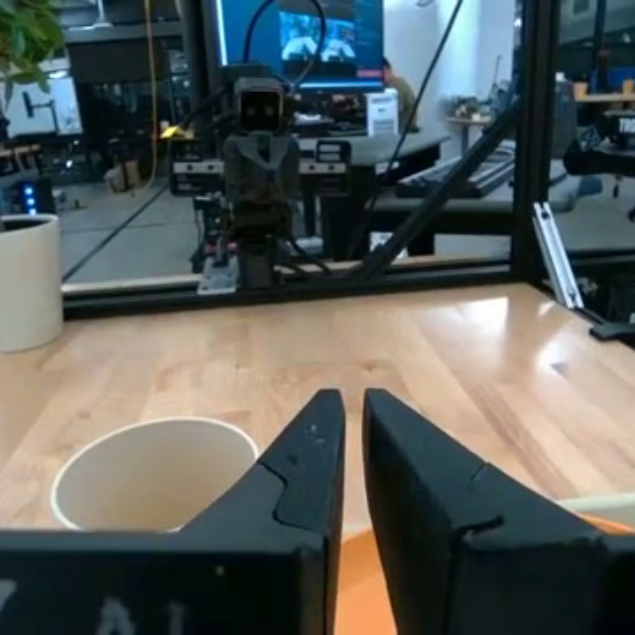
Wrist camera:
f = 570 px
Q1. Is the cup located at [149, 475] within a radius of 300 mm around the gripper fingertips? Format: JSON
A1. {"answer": true}

